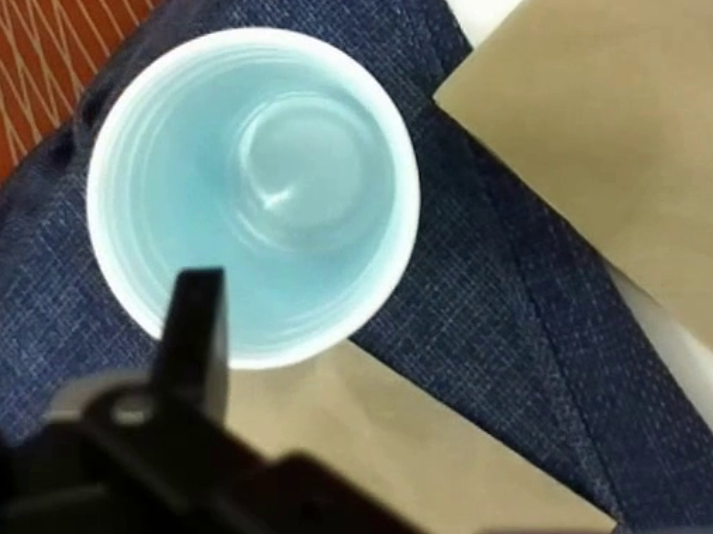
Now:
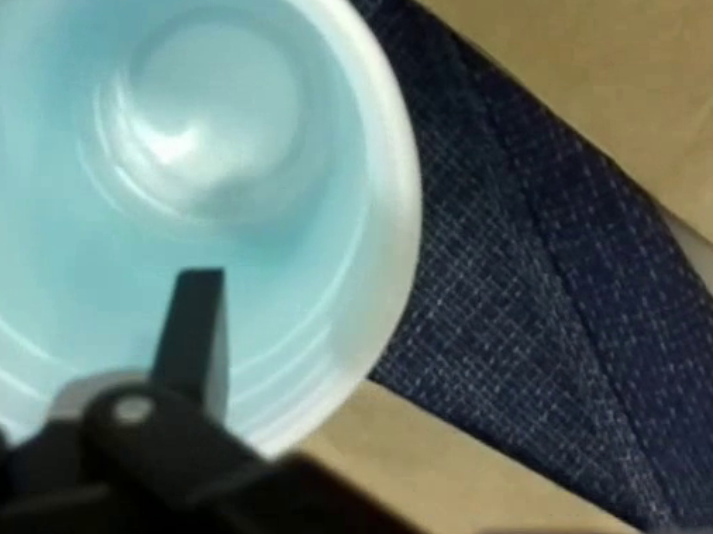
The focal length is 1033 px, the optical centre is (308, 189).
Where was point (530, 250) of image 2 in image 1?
[514, 284]
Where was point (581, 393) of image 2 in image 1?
[548, 392]
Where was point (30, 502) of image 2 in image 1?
on the gripper
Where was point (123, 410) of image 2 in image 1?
on the gripper
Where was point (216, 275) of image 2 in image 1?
on the gripper
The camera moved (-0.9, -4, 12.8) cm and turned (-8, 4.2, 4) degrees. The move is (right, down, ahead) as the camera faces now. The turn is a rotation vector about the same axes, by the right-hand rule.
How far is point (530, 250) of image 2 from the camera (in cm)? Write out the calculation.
Match in image 1: (514, 284)
Lens distortion: small
Corrected for the turn = (514, 284) rotated by (8, -4.2, -4) degrees = (437, 127)
Disparity in y = 127 - 250 = -123 px
Pixels from centre = 127 - 189 = -62 px
Depth = (focal length * move down - pixels from centre * move ahead) / disparity = (1033 * (-4) - (-62) * 12.8) / (-123) = (-4132 - (-793.6)) / (-123) = -3338.4 / (-123) = 27.1 cm
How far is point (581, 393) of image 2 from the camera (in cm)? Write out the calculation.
Match in image 1: (548, 392)
Lens distortion: small
Corrected for the turn = (548, 392) rotated by (8, -4.2, -4) degrees = (474, 229)
Disparity in y = 229 - 393 = -164 px
Pixels from centre = 229 - 189 = 40 px
Depth = (focal length * move down - pixels from centre * move ahead) / disparity = (1033 * (-4) - 40 * 12.8) / (-164) = (-4132 - 512) / (-164) = -4644 / (-164) = 28.3 cm
